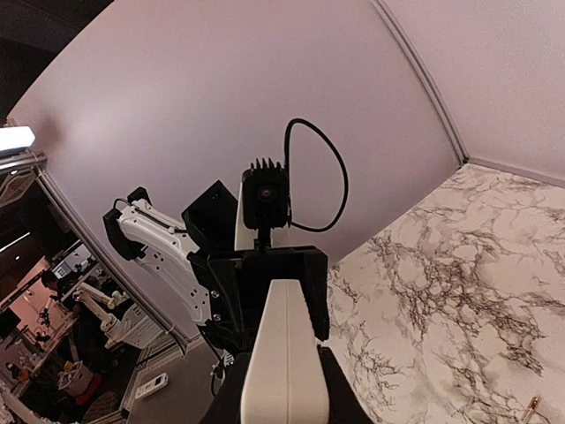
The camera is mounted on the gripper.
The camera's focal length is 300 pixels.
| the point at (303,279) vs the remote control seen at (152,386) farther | The remote control seen at (152,386) |
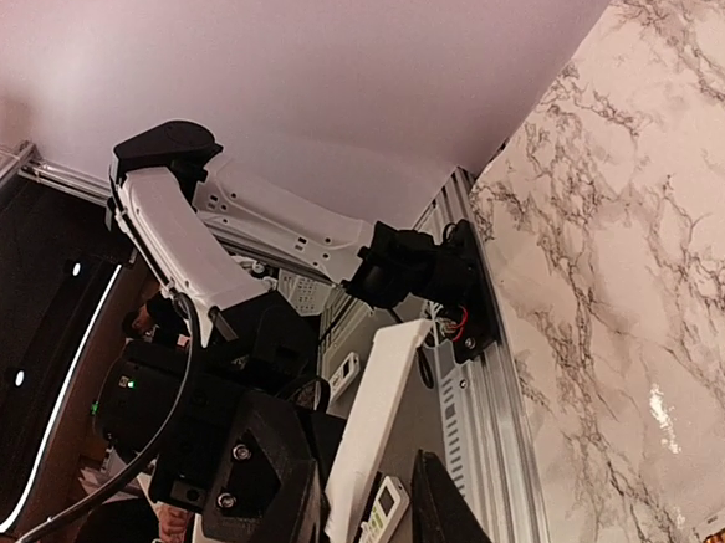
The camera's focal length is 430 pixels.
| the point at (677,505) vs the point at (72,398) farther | The point at (72,398) |
